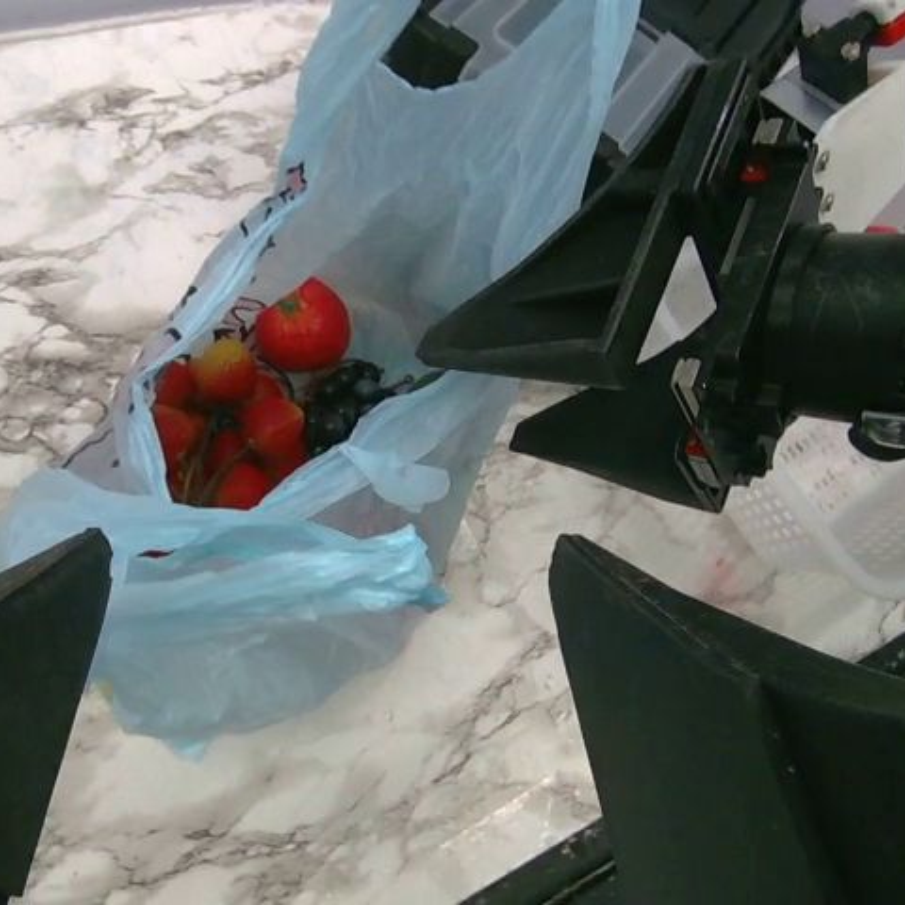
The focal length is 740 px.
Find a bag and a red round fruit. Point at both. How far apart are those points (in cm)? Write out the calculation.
Bag: at (415, 193), depth ≈ 32.8 cm
Red round fruit: at (272, 423), depth ≈ 44.9 cm
Gap in the image plane ≈ 12.4 cm
Depth gap = 44.9 - 32.8 = 12.1 cm
Distance = √(gap in the image plane² + depth gap²) = √(12.4² + 12.1²) = 17.3 cm
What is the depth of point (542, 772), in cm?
47.3
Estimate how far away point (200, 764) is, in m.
0.435
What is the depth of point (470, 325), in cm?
24.7
